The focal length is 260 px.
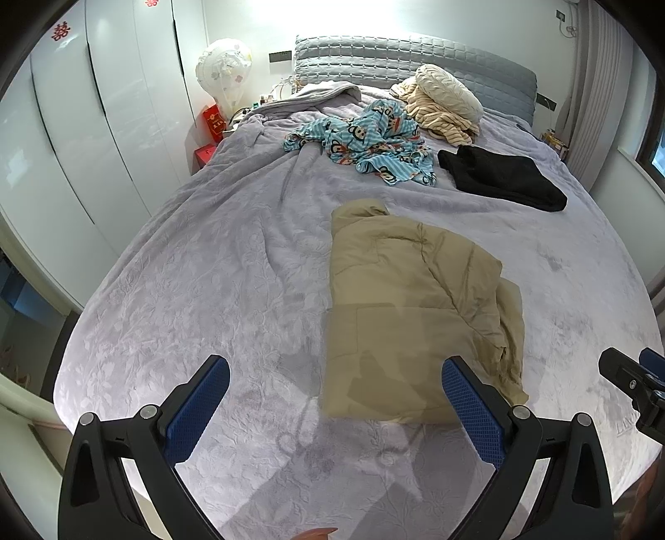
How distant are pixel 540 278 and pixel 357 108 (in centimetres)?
118.3

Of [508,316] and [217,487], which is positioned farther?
[508,316]

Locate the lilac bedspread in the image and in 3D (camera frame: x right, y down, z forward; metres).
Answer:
(216, 266), at (-0.244, -0.036, 0.503)

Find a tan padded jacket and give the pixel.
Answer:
[411, 308]

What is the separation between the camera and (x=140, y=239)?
21.33 inches

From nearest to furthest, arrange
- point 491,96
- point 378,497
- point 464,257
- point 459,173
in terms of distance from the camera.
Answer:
1. point 378,497
2. point 464,257
3. point 459,173
4. point 491,96

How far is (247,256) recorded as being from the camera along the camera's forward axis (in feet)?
1.69

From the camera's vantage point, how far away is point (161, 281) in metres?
0.47

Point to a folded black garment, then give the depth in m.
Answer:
(502,177), 0.672 m

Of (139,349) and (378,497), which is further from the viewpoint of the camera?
(139,349)

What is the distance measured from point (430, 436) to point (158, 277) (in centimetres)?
59.5

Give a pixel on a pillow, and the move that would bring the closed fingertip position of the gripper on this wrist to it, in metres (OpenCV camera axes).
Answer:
(444,102), offset (0.499, -0.846, 0.736)

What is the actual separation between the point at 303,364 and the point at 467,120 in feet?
3.94

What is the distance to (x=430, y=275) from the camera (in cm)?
37.3

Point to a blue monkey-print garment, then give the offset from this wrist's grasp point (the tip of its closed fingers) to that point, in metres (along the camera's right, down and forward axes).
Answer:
[365, 141], offset (0.103, -0.483, 0.594)

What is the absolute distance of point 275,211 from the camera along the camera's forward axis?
0.61m

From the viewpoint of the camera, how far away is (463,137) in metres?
0.89

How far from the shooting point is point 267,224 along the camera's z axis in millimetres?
573

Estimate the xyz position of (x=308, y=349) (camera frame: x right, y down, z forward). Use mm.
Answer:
(-39, 104, 398)

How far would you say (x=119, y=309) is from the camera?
16.32 inches

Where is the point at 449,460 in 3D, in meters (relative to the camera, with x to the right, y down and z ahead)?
(0.158, 0.240, 0.263)

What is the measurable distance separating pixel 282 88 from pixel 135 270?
1618 mm
